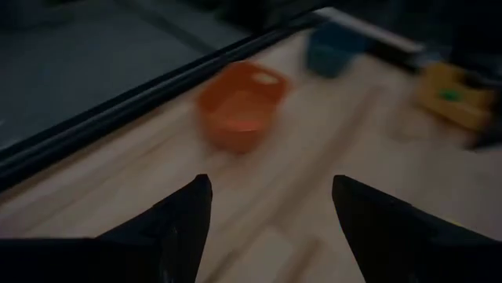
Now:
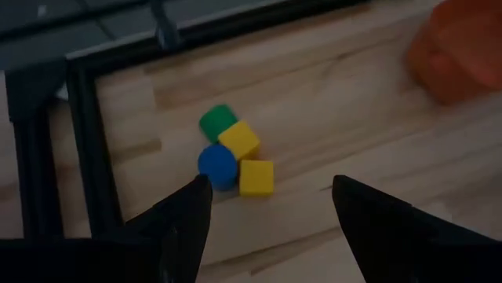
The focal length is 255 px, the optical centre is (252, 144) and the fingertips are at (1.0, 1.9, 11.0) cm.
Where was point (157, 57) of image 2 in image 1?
out of view
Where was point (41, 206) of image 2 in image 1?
out of view
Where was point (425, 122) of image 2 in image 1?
[235, 170]
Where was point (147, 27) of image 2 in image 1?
out of view
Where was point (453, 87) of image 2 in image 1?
[239, 141]
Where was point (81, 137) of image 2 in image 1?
out of view
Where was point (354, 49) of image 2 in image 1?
[160, 141]
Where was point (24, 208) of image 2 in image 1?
out of view
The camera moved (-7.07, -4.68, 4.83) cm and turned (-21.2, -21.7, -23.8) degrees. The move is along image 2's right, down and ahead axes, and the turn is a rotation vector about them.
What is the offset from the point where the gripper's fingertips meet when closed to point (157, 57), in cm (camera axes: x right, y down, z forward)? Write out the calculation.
Same point in image 1: out of view, so can't triangulate
Depth by eye ≈ 27.8 cm
Right of the camera = (x − centre x) × depth ÷ focal length = (157 − 252) × 27.8 ÷ 255 = -10.4 cm
Down from the camera = (y − centre y) × depth ÷ focal length = (57 − 144) × 27.8 ÷ 255 = -9.5 cm
From the fingertips = (right, down, depth) − fingertips = (-10.4, -9.5, 27.8) − (1.0, 1.9, 11.0) = (-11.4, -11.4, 16.8) cm
If I closed now, would that point be between the fingertips? no
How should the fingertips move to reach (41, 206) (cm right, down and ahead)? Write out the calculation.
Same point in image 1: out of view, so can't triangulate
Depth by eye ≈ 22.1 cm
Right of the camera ≈ -18.5 cm
Down from the camera ≈ 5.4 cm
From the fingertips = (right, down, depth) − fingertips = (-18.5, 5.4, 22.1) − (1.0, 1.9, 11.0) = (-19.5, 3.5, 11.1) cm
If I closed now, would that point be between the fingertips? no
